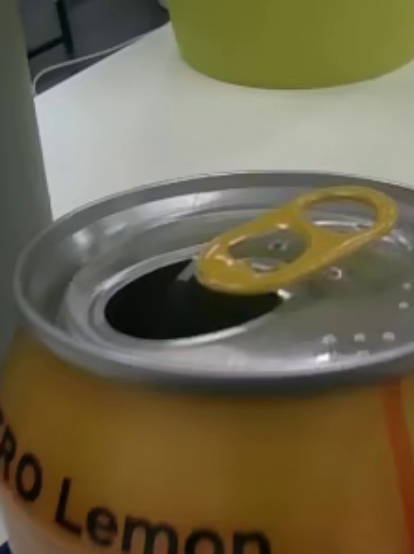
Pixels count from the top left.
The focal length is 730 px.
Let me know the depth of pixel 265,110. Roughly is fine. 40 cm
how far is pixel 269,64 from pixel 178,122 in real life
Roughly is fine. 6 cm
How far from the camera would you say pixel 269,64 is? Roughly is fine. 41 cm
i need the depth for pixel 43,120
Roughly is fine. 42 cm
